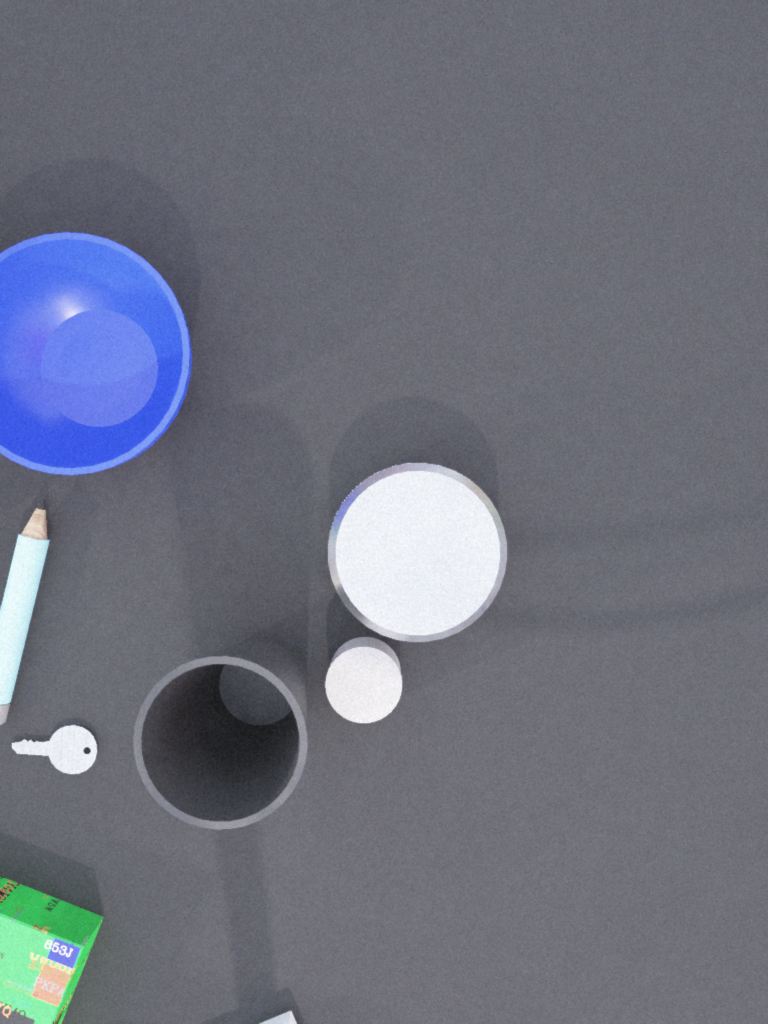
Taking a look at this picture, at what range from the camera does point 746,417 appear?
0.395 m

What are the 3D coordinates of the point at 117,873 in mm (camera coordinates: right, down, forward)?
(-138, 187, 399)

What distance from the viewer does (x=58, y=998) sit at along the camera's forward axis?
1.218 feet

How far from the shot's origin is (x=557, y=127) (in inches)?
15.49

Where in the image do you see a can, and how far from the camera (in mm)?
(417, 552), 361 mm

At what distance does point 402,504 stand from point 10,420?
0.636 feet

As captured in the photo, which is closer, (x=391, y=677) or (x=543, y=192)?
(x=391, y=677)

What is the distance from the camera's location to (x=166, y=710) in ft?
1.057

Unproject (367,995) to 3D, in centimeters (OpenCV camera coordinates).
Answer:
(-0.9, 25.0, 39.9)

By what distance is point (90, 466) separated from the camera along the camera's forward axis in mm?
354

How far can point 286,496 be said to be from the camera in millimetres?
396

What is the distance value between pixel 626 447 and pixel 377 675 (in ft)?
0.562

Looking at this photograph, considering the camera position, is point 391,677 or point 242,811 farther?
point 391,677

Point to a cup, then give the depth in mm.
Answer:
[225,734], 372 mm

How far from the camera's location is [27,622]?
0.389 meters

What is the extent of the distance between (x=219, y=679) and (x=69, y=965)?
0.151m

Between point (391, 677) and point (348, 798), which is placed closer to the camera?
point (391, 677)

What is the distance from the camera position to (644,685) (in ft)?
1.303

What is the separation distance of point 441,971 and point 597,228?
391 mm
